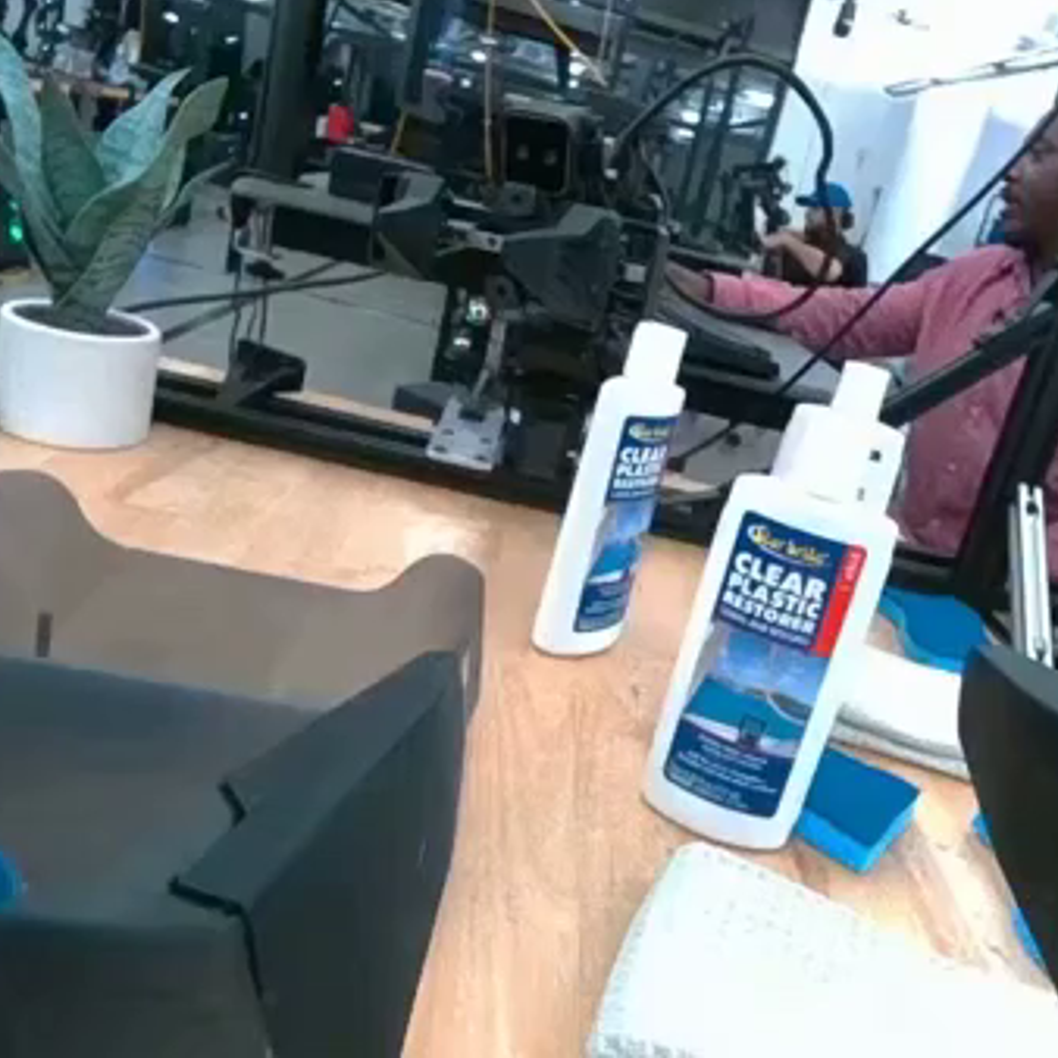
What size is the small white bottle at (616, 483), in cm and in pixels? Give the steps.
Physical span ≈ 18.0 cm
Endpoints: (570, 655), (660, 323)
Apparent span = sqrt((660 - 570)^2 + (655 - 323)^2) = 344 px
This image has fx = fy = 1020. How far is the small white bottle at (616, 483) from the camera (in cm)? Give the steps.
Distance from the camera = focal length * physical span / apparent span = 1020 * 18.0 / 344 = 53.4 cm
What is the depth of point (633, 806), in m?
0.43
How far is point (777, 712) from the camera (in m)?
0.40
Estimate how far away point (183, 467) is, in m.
0.65
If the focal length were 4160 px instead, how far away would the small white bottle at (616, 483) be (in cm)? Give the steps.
Distance from the camera = focal length * physical span / apparent span = 4160 * 18.0 / 344 = 217.7 cm
